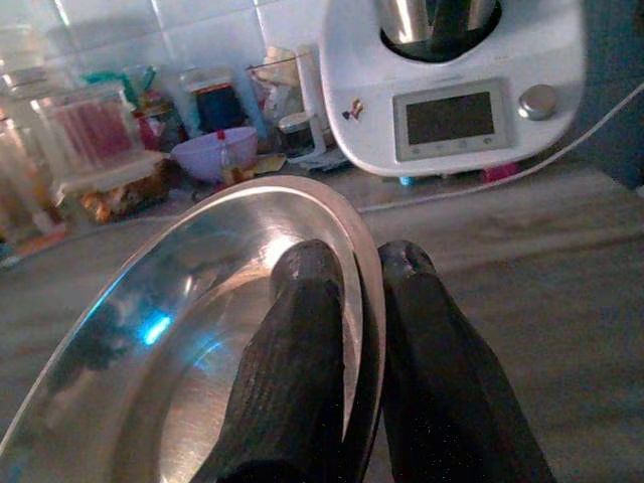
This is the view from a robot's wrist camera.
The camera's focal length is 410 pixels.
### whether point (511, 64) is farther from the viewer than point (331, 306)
yes

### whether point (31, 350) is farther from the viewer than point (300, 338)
yes

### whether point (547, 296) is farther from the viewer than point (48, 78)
no

